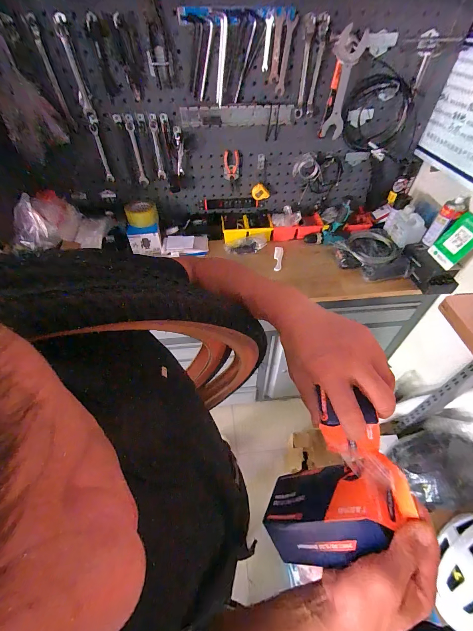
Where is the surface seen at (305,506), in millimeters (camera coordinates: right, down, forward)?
(80, 222, 324)

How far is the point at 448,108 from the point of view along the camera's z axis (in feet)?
2.98

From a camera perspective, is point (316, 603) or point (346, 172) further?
point (346, 172)

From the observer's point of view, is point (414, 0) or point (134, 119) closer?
point (414, 0)

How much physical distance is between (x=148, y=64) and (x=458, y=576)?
1640 millimetres

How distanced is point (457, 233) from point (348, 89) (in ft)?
1.91

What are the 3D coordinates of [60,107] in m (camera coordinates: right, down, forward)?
(-0.543, -0.642, 0.862)

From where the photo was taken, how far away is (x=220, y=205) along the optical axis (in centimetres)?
118.9

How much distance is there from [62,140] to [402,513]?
1267 mm

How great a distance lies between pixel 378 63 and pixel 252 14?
0.41 meters

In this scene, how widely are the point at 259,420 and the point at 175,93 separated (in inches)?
56.15

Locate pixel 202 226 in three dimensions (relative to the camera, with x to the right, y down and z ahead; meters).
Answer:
(-0.144, -0.374, 1.174)

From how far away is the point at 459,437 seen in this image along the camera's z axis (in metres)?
0.89

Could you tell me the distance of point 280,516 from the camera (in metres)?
0.33

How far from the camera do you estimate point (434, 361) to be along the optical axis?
45.01 inches

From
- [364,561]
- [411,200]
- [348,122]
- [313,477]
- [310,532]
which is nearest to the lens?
[364,561]

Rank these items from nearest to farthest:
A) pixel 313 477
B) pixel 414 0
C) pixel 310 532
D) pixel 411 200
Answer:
pixel 310 532 → pixel 313 477 → pixel 414 0 → pixel 411 200

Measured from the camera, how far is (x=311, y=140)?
100.8 centimetres

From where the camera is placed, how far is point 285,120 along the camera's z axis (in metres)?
0.95

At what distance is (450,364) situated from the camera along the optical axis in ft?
3.61

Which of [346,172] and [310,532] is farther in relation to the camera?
[346,172]

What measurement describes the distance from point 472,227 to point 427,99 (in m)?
0.46

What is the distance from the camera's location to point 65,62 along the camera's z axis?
78.3cm
